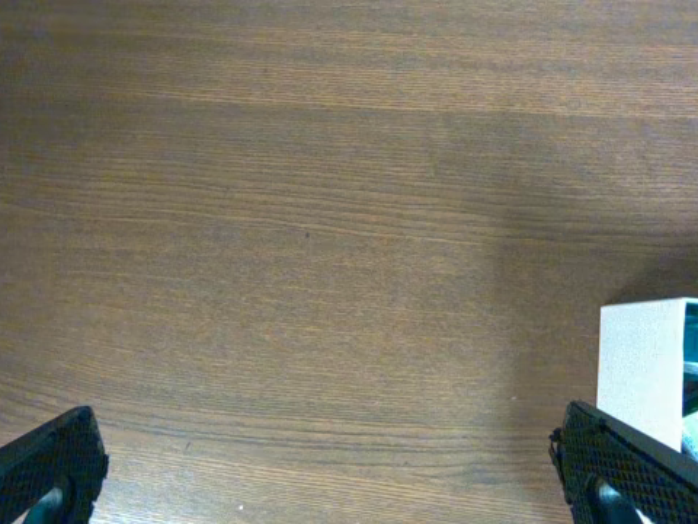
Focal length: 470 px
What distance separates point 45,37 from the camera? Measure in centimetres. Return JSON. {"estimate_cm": 41.6}
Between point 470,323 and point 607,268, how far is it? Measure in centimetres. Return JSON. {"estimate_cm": 10.8}
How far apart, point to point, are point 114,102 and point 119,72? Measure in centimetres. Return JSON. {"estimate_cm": 2.9}
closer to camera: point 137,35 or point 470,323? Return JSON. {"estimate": "point 470,323"}
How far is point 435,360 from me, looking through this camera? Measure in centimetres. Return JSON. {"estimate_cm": 34.8}
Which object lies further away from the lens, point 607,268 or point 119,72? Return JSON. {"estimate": "point 119,72"}
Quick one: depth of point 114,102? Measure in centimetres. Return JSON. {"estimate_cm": 40.0}
